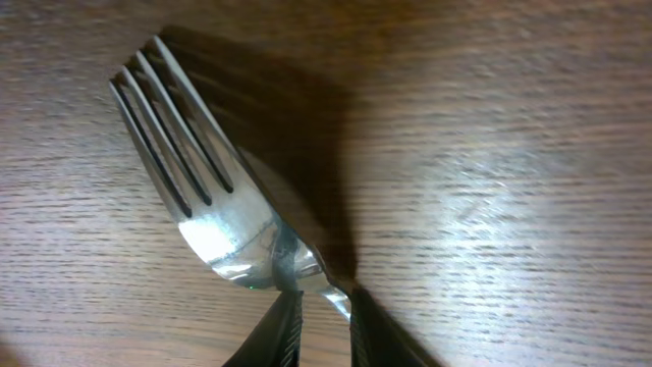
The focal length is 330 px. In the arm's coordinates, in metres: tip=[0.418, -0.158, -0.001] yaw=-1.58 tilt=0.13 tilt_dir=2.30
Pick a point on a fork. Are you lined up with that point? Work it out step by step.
Fork: pixel (240, 236)
Where the gripper would land: (324, 286)
Error right in the picture: about -0.022 m
Error up in the picture: about 0.022 m
Picture right, in the arm's axes = (cos(yaw), sin(yaw)) = (cos(-1.58), sin(-1.58)) = (-0.009, -1.000)
Picture up, in the arm's axes = (-sin(yaw), cos(yaw)) = (1.000, -0.009)
Move = error right * picture right + error up * picture up = -0.022 * (-0.009, -1.000) + 0.022 * (1.000, -0.009) = (0.022, 0.022) m
New position = tip + move = (0.418, -0.158) + (0.022, 0.022) = (0.440, -0.136) m
Distance to move = sqrt(0.022^2 + 0.022^2) = 0.031 m
Lined up (within 0.02 m)? 0.031 >= 0.02, so no
